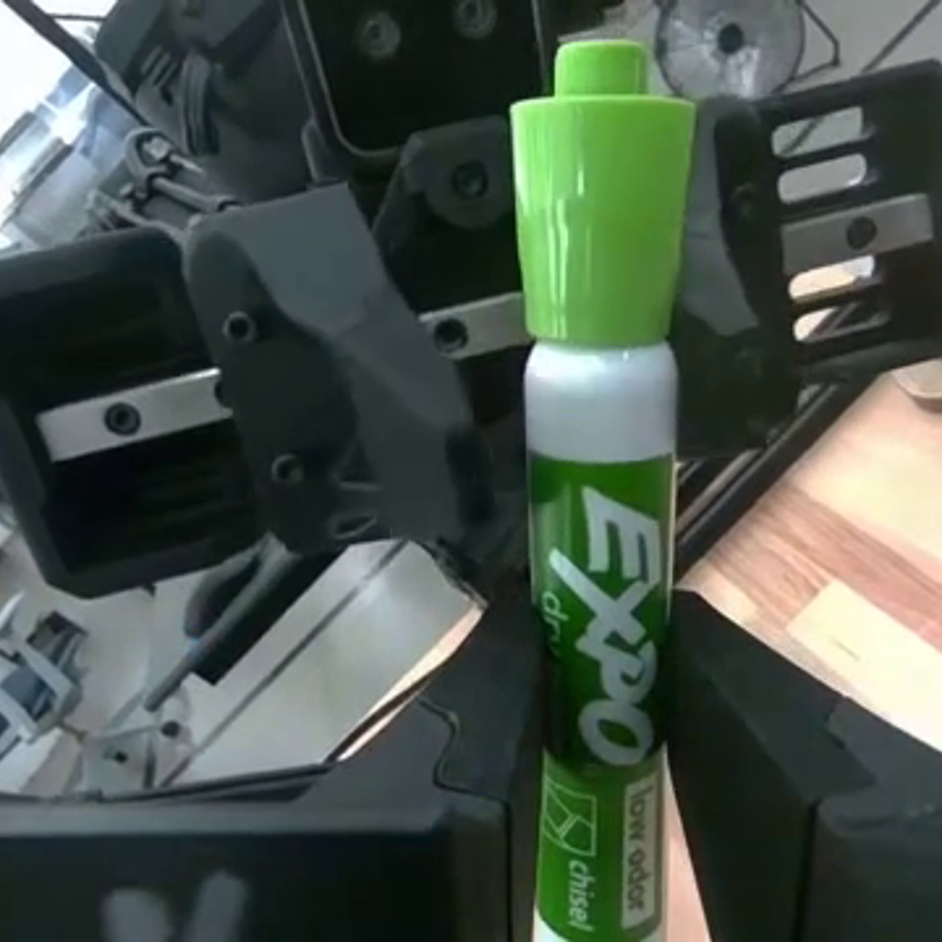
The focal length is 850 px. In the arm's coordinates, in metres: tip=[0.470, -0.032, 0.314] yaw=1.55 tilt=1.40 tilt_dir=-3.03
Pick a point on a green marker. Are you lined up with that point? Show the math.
Green marker: pixel (595, 498)
Where the gripper would land if lowered straight down: below the picture
Error right in the picture ~ 0.013 m
Error up in the picture ~ -0.009 m, ignoring height (the point only appears above the landing spot because of the viewpoint)
Picture right, in the arm's axes = (cos(yaw), sin(yaw)) = (cos(1.55), sin(1.55)) = (0.021, 1.000)
Picture up, in the arm's axes = (-sin(yaw), cos(yaw)) = (-1.000, 0.021)
Move = error right * picture right + error up * picture up = 0.013 * (0.021, 1.000) + (-0.009) * (-1.000, 0.021) = (0.009, 0.013) m
New position = tip + move = (0.470, -0.032) + (0.009, 0.013) = (0.479, -0.019) m
Length of the move = sqrt(0.009**2 + 0.013**2) = 0.016 m
Lined up (within 0.02 m)? 0.016 < 0.02, so yes
